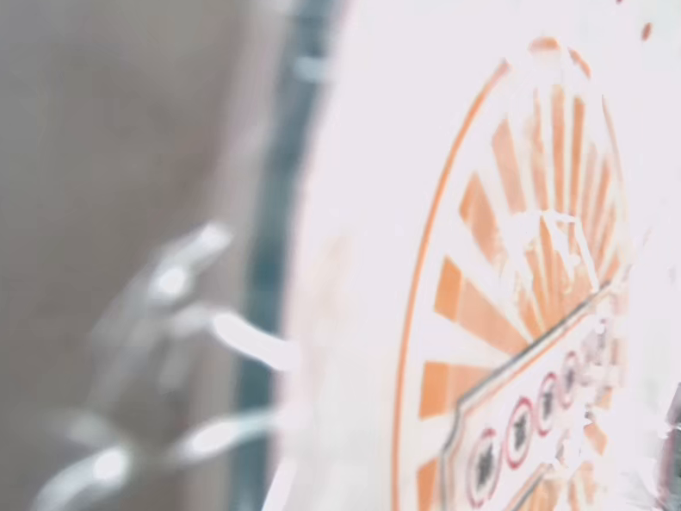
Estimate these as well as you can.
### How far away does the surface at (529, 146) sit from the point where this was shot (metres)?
0.088 m

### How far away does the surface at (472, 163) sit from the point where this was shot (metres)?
0.074 m

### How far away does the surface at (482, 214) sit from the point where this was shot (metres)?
0.080 m

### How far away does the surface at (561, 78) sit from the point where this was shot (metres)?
0.091 m

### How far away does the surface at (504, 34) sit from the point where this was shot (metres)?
0.074 m

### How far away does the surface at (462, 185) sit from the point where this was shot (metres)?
0.074 m

